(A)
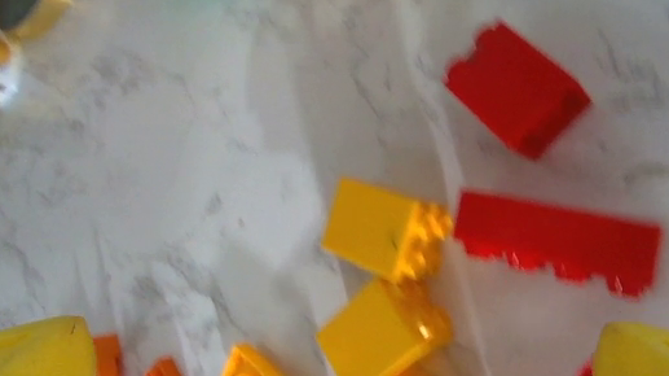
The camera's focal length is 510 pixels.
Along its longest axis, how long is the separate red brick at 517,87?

1.8 inches.

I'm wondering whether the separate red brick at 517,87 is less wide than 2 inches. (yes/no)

Yes.

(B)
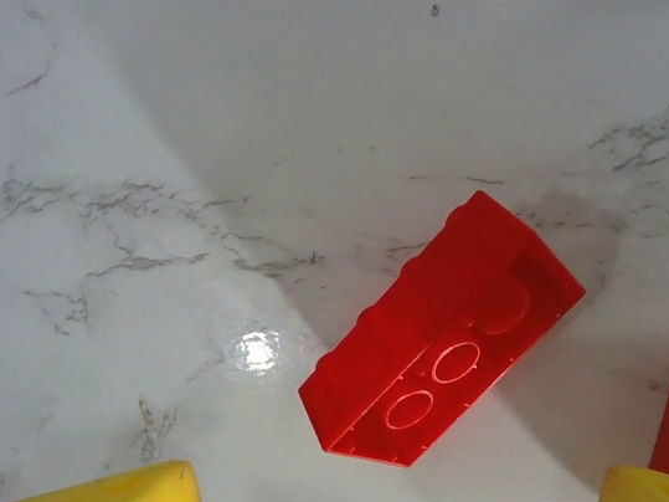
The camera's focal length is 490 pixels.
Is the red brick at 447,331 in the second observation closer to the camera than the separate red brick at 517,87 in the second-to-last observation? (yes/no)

Yes.

